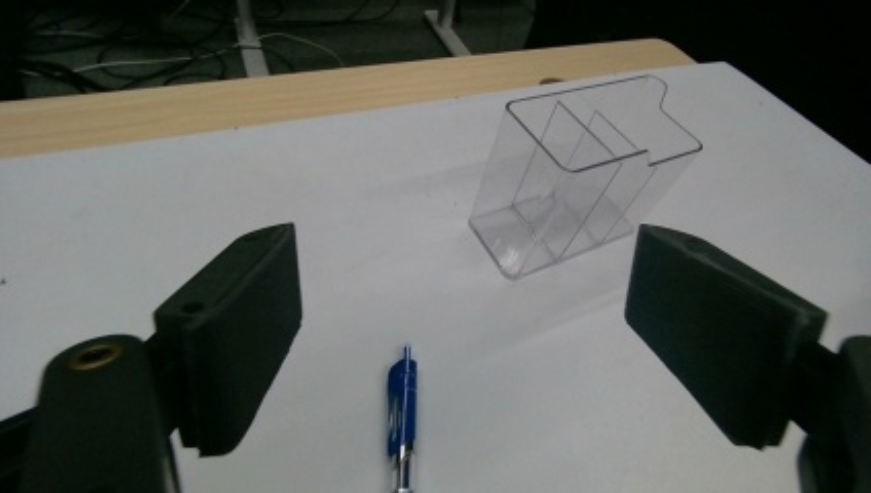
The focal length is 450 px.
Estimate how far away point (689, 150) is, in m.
0.287
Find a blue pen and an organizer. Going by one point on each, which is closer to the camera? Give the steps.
Blue pen: pixel (403, 370), depth ≈ 24.0 cm
Organizer: pixel (594, 150), depth ≈ 29.1 cm
Comparison: 24.0 < 29.1
Closer: blue pen
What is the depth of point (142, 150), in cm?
31.6
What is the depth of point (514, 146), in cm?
25.2
